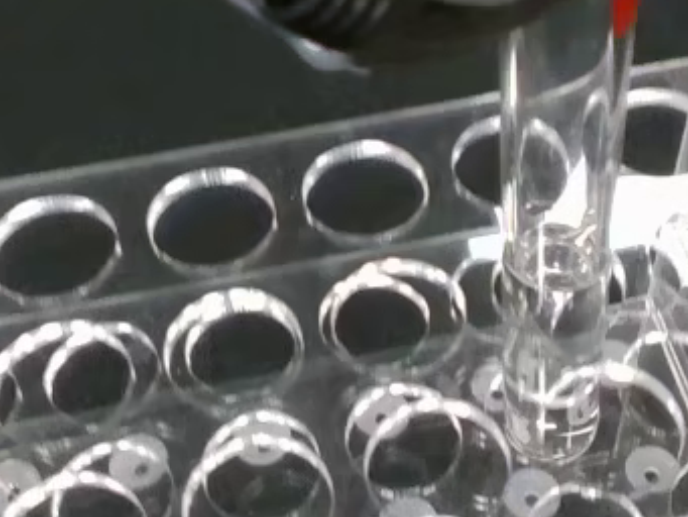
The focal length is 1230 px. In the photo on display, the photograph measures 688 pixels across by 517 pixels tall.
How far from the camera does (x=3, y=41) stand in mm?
326

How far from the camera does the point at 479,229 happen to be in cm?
19.5

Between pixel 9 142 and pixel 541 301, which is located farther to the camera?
pixel 9 142

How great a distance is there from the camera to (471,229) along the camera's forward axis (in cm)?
19.5

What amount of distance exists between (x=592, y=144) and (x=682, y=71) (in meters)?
0.068

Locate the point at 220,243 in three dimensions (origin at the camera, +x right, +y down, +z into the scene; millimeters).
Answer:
(-24, -3, 246)

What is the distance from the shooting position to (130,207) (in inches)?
7.71

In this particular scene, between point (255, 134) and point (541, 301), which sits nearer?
point (541, 301)

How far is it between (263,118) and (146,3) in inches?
2.14

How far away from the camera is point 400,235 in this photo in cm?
19.5

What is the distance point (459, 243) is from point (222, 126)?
123mm

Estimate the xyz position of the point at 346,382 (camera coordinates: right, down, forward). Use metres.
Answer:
(0.000, 0.019, 0.187)

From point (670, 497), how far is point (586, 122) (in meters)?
0.058

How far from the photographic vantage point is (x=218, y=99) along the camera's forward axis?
1.014ft

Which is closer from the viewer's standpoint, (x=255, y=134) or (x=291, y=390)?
(x=291, y=390)

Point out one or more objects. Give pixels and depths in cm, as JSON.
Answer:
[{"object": "test tube", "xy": [555, 287], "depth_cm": 16.7}]

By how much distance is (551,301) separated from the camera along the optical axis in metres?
0.170

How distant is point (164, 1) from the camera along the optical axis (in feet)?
1.093
